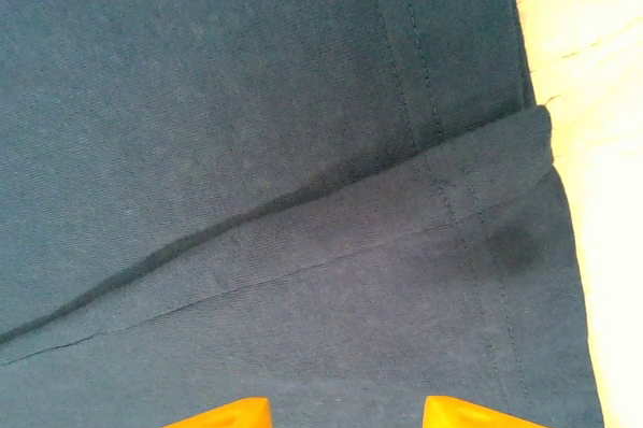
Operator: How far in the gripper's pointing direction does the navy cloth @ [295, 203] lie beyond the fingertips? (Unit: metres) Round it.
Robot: 0.04
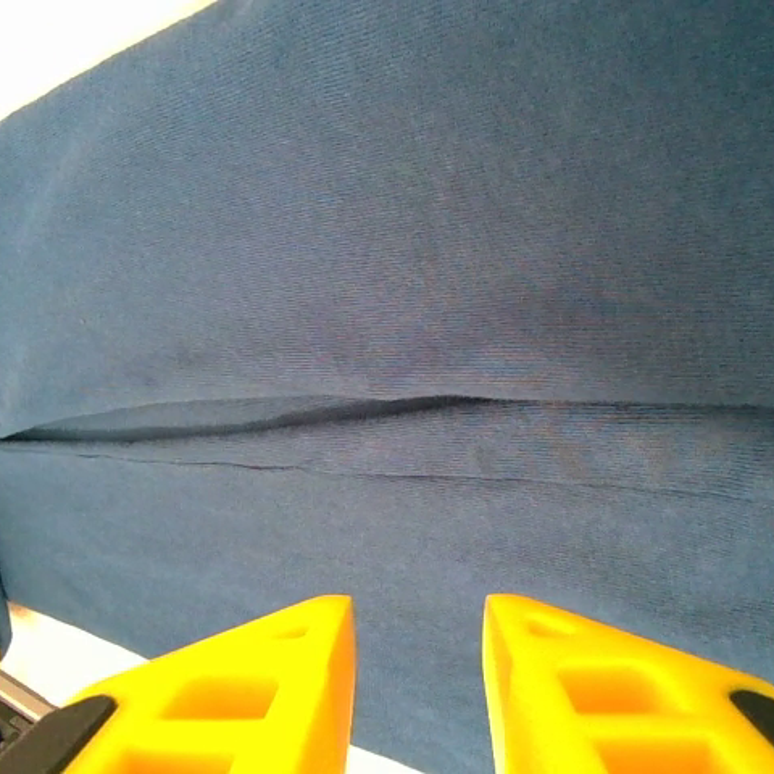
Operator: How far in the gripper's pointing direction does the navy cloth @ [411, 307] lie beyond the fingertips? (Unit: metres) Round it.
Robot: 0.06
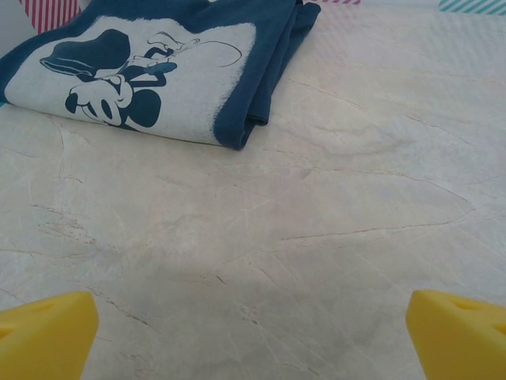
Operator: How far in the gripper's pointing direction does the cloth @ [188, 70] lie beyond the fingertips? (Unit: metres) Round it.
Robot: 0.19
